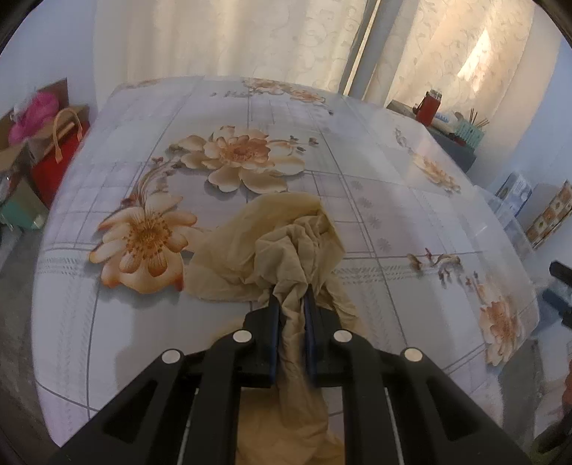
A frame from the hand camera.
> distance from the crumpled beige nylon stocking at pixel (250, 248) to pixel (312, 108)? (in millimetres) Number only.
316
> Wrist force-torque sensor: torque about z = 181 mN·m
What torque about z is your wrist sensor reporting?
It's reporting 181 mN·m.
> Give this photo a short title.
Gripper over crumpled tan fabric
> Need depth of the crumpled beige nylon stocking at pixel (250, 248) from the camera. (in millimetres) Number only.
131
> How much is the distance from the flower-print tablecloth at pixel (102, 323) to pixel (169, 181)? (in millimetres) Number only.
123
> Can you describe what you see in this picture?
My dark gripper is over a crumpled piece of thin tan fabric on a table with a pale, flower-patterned cover, with assorted items around the table's edges.
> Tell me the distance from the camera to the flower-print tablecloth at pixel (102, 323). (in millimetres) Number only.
92
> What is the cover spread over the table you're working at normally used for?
Protecting and decorating a table
